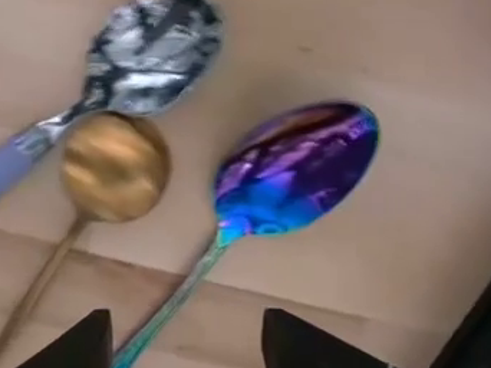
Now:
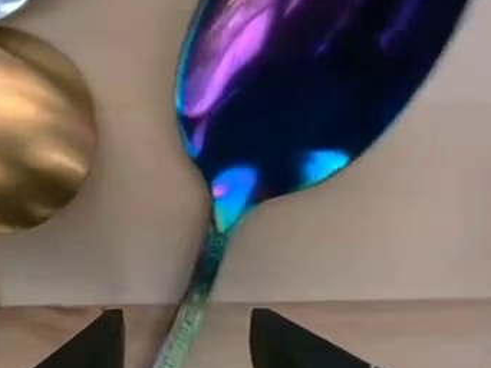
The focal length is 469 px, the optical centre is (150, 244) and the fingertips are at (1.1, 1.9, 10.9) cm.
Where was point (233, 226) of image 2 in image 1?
[228, 245]
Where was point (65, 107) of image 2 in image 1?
[158, 162]
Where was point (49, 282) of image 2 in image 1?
[117, 248]
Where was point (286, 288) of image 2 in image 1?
[244, 281]
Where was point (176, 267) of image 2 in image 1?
[188, 256]
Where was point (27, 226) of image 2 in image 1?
[123, 220]
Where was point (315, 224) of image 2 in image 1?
[268, 253]
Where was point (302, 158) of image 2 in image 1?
[272, 221]
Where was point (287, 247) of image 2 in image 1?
[251, 261]
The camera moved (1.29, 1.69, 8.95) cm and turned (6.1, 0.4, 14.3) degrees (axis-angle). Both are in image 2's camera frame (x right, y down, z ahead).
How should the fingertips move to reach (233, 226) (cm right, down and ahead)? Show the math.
Same point in image 1: (228, 245)
Lens distortion: small
Corrected for the turn = (228, 245) rotated by (-6.1, -0.4, -14.3) degrees = (229, 276)
Disparity in y = 276 - 226 = 50 px
Pixels from centre = 276 - 244 = 32 px
Depth = (focal length * move down - pixels from centre * move ahead) / disparity = (469 * 1.69 - 32 * 8.95) / 50 = (792.61 - 286.4) / 50 = 506.21 / 50 = 10.1 cm
Right of the camera = (x - centre x) * depth / focal length = (233 - 150) * 10.1 / 469 = 1.8 cm
Down from the camera = (y - centre y) * depth / focal length = (226 - 244) * 10.1 / 469 = -0.4 cm
From the fingertips = (right, down, depth) - fingertips = (1.8, -0.4, 10.1) - (1.1, 1.9, 10.9) = (0.7, -2.3, -0.8) cm
If I closed now, would that point be between the fingertips? no
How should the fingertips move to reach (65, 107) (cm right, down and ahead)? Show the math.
Same point in image 1: (158, 162)
Lens distortion: small
Corrected for the turn = (158, 162) rotated by (-6.1, -0.4, -14.3) degrees = (141, 213)
Disparity in y = 213 - 107 = 106 px
Pixels from centre = 213 - 244 = -31 px
Depth = (focal length * move down - pixels from centre * move ahead) / disparity = (469 * 1.69 - (-31) * 8.95) / 106 = (792.61 - (-277.45)) / 106 = 1070.06 / 106 = 10.1 cm
Right of the camera = (x - centre x) * depth / focal length = (65 - 150) * 10.1 / 469 = -1.8 cm
Down from the camera = (y - centre y) * depth / focal length = (107 - 244) * 10.1 / 469 = -3.0 cm
From the fingertips = (right, down, depth) - fingertips = (-1.8, -3.0, 10.1) - (1.1, 1.9, 10.9) = (-2.9, -4.9, -0.8) cm
If I closed now, would that point be between the fingertips? no
